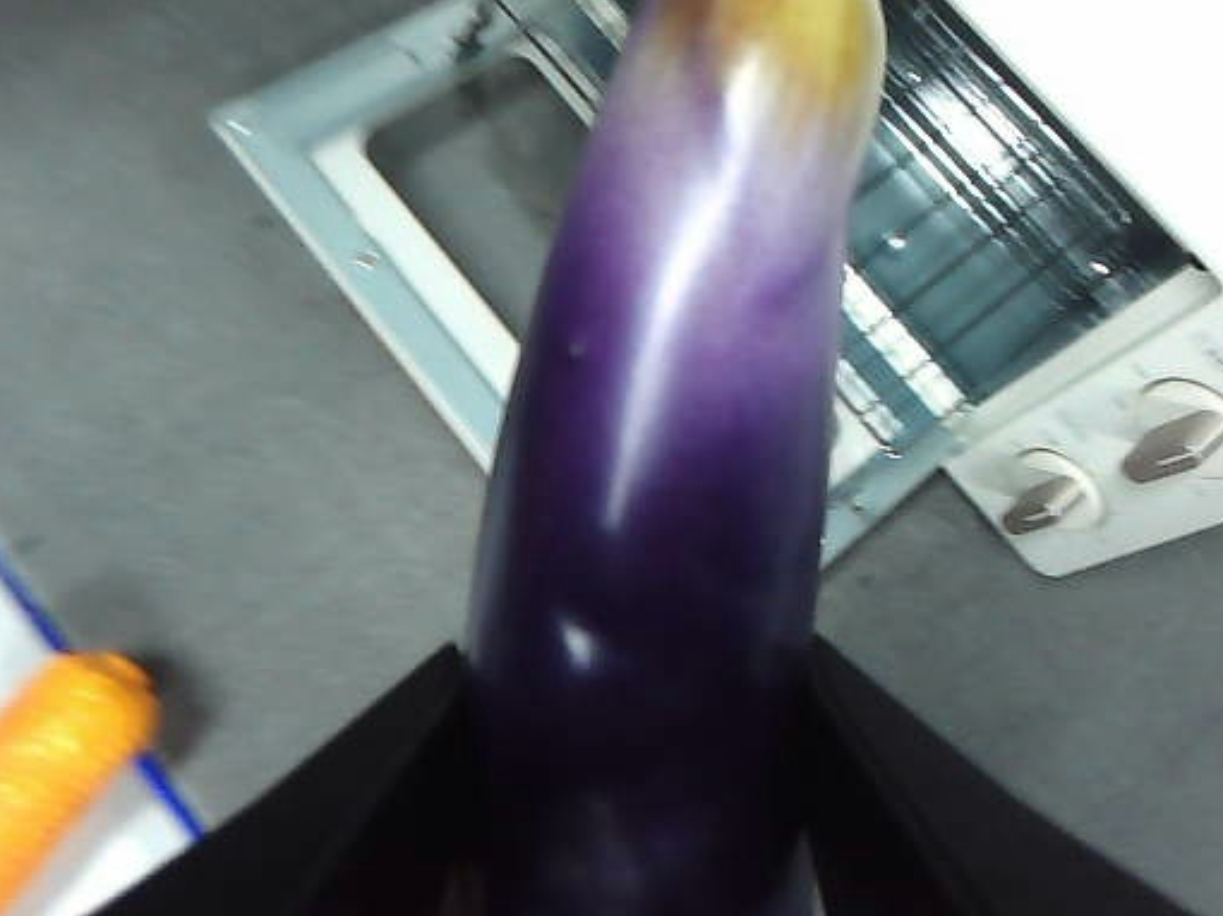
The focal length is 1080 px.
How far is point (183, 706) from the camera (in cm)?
39.5
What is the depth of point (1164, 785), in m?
0.459
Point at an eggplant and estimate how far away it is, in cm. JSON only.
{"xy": [667, 516], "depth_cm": 9.1}
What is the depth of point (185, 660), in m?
0.400
